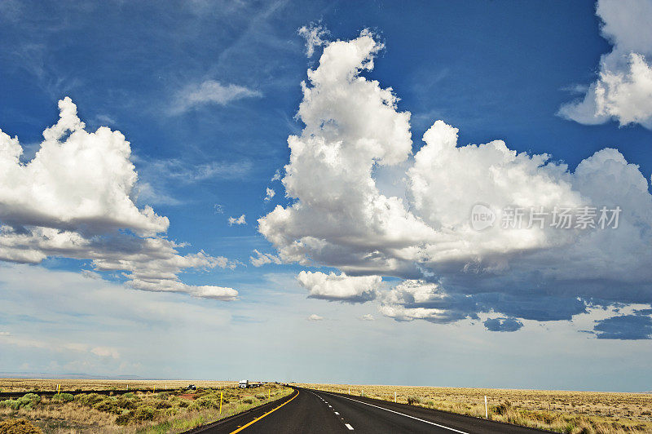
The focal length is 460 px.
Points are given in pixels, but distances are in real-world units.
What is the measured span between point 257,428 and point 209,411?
11399mm

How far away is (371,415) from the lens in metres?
22.7

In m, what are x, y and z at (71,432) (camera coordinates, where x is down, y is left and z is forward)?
(9.05, 10.69, 19.12)

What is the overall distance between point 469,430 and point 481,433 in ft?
3.30

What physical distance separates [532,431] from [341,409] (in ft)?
44.3

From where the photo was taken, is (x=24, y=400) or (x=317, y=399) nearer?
(x=24, y=400)

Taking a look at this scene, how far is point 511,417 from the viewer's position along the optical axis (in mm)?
23500

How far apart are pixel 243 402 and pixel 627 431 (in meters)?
25.4

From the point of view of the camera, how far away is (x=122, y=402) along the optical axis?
34.3 m

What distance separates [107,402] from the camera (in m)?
33.4

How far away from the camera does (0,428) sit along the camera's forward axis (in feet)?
43.8

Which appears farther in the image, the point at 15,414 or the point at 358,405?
the point at 358,405

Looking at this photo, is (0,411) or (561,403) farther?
(561,403)

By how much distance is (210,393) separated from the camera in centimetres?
5344

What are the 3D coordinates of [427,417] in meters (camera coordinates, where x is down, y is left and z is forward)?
(10.05, -5.10, 22.89)

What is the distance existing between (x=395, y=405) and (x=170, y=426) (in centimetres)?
2251

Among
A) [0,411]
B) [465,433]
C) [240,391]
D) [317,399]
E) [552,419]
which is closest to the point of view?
[465,433]

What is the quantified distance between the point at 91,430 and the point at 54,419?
643 centimetres

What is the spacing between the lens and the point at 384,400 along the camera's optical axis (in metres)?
49.4

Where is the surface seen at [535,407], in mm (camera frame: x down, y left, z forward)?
(21801, -23948, 52188)

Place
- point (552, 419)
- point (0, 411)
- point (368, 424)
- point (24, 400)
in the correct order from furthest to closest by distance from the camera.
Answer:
point (24, 400)
point (0, 411)
point (552, 419)
point (368, 424)

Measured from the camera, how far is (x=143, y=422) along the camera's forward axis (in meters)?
25.3

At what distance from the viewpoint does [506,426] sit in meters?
19.4
